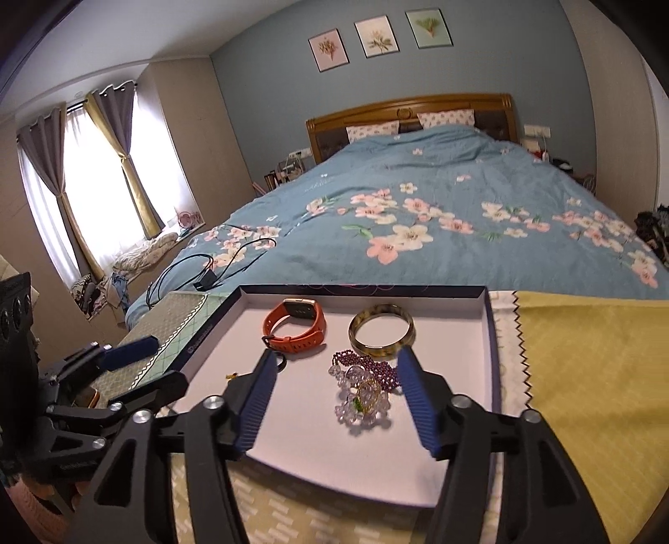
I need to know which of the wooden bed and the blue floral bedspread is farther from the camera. The wooden bed
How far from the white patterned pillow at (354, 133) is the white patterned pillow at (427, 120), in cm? 60.8 centimeters
